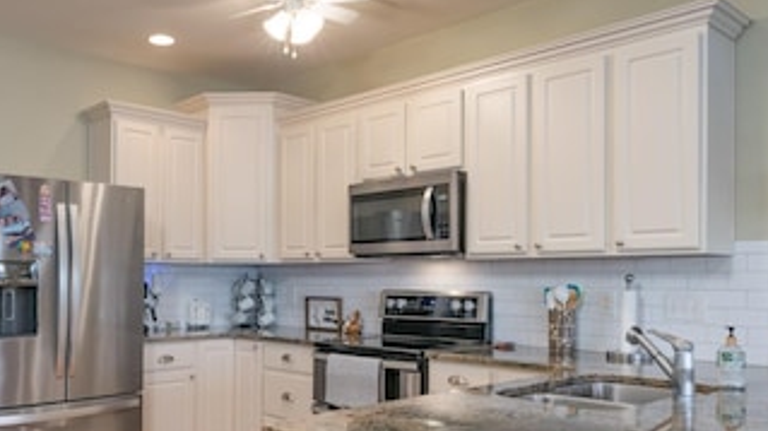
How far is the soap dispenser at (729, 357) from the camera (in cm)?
261.1
